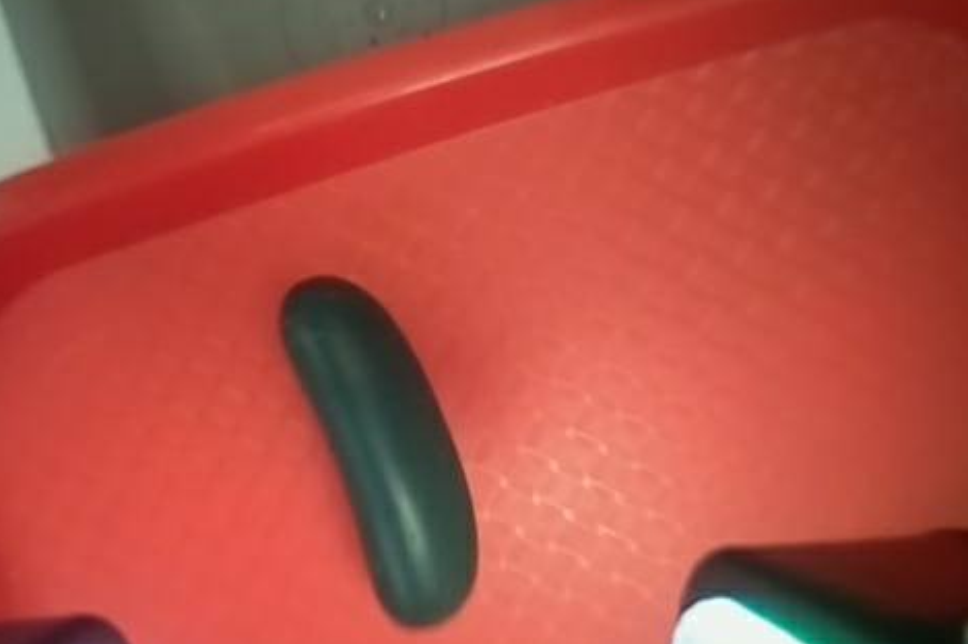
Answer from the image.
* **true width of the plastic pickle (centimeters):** 2.4
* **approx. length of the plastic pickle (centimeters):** 7.9
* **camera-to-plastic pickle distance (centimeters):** 14.3
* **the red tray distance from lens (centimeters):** 16.8
